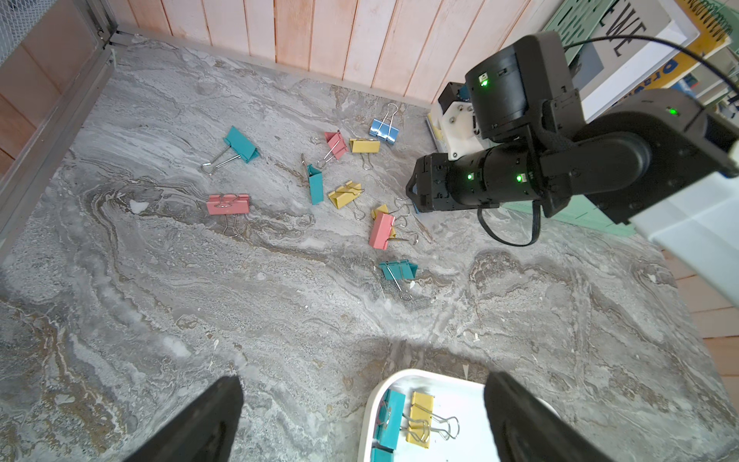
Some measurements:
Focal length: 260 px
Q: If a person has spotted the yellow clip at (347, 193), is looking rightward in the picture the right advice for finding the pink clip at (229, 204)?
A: no
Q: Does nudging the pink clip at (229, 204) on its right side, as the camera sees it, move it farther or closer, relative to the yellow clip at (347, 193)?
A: farther
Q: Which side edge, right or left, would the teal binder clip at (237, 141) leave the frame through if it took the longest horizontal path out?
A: right
